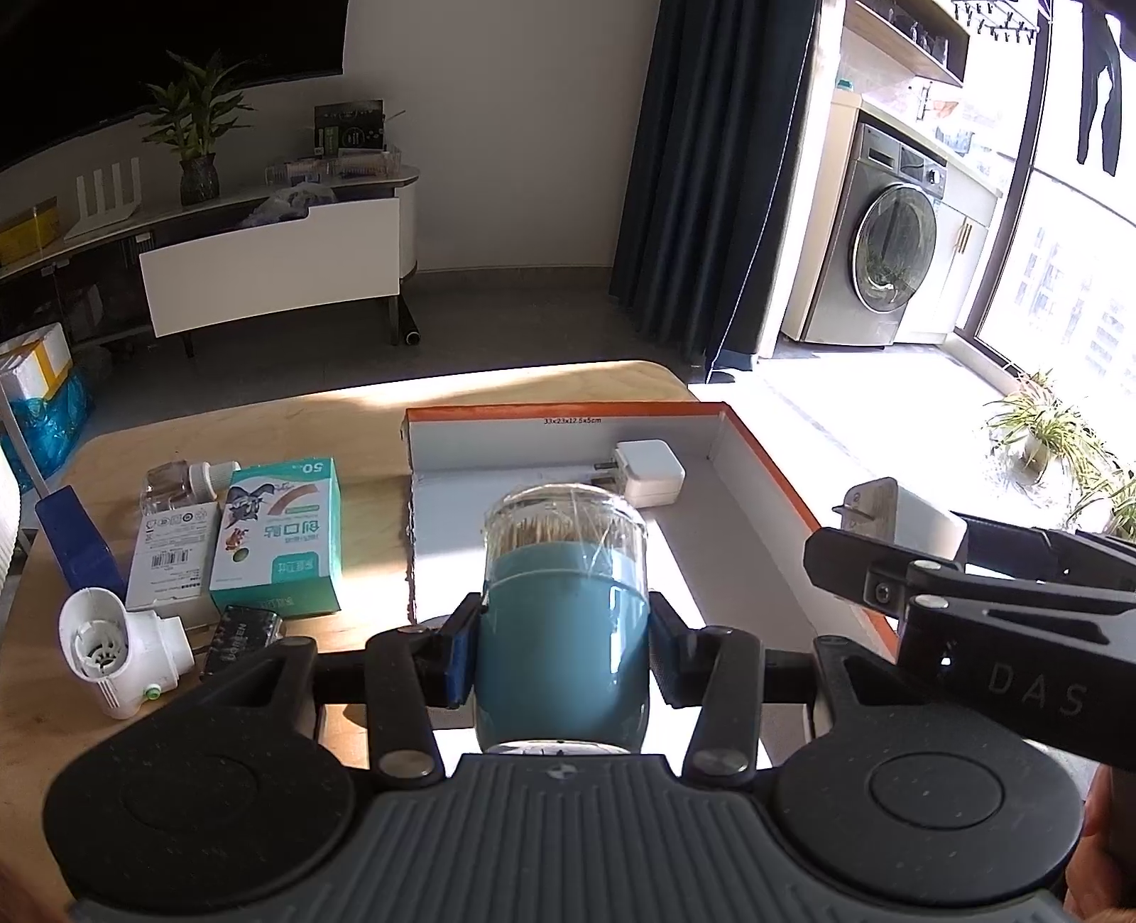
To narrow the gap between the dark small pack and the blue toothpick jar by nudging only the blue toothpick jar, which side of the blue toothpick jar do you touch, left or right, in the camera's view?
right
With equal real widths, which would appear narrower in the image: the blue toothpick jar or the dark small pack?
the dark small pack
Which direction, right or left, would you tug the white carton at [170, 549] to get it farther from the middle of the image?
left
